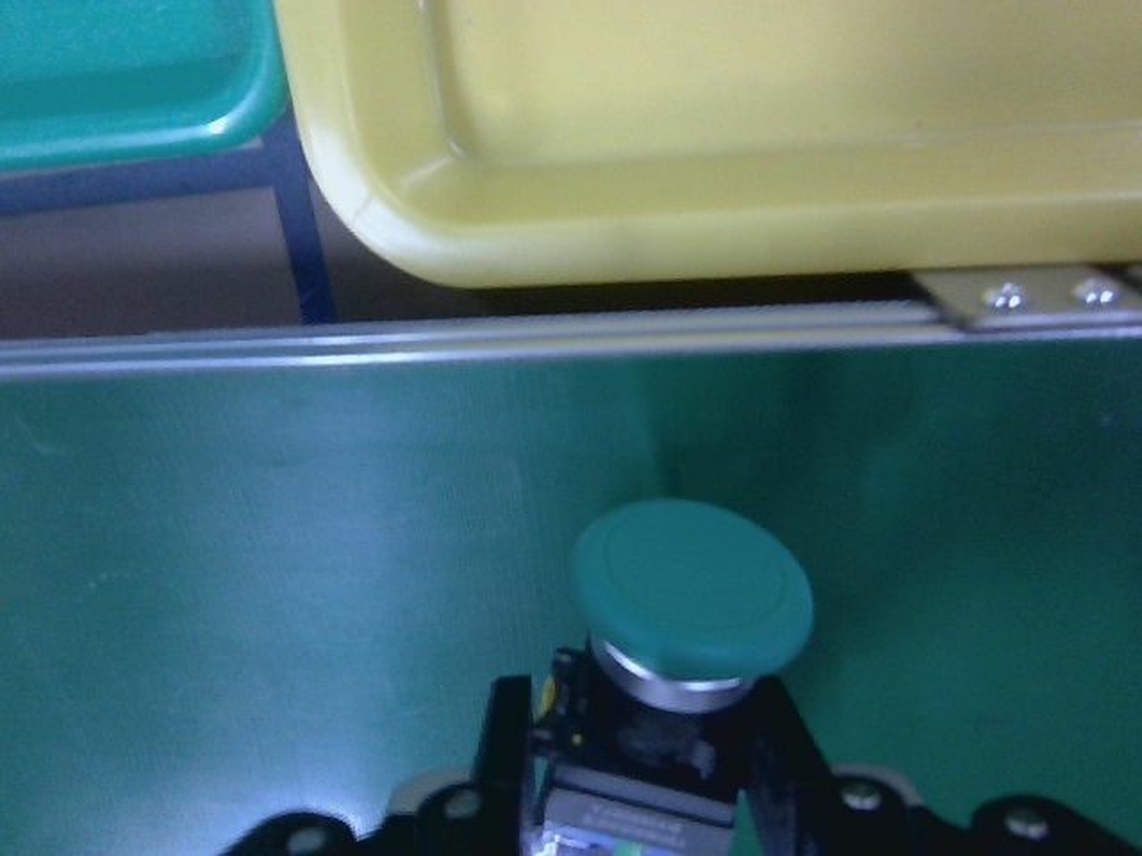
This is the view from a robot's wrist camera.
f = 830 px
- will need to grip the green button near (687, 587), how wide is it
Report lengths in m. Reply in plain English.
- Something like 0.039 meters.
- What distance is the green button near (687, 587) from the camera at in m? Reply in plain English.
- Estimated at 0.141 meters.
